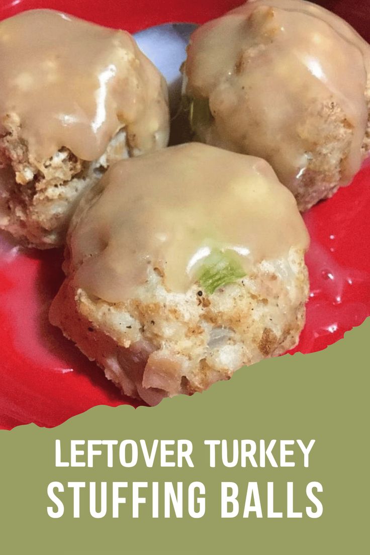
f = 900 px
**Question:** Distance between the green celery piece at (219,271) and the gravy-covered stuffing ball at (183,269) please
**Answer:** 0.8 centimeters

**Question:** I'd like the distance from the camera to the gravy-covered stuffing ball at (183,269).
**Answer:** 19.0 centimeters

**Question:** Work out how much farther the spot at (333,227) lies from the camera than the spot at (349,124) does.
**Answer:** 3.2 centimeters

